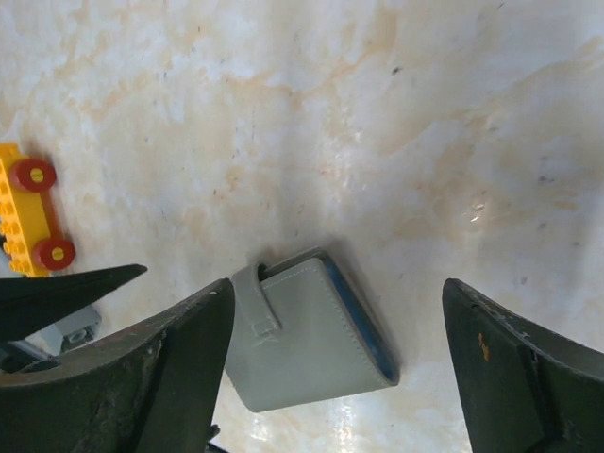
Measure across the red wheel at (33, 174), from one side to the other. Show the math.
Physical size ~ 2.5 cm
Edge pixels: (33, 159), (33, 192)
Size in pixels = 192 - 159 = 33 px
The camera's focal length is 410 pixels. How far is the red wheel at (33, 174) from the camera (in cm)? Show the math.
Depth = focal length * physical size / size in pixels = 410 * 2.5 / 33 = 31.1 cm
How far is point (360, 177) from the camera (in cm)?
19.1
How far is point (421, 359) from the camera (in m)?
0.199
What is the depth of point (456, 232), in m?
0.175
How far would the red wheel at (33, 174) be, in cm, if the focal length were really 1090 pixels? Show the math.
Depth = focal length * physical size / size in pixels = 1090 * 2.5 / 33 = 82.6 cm
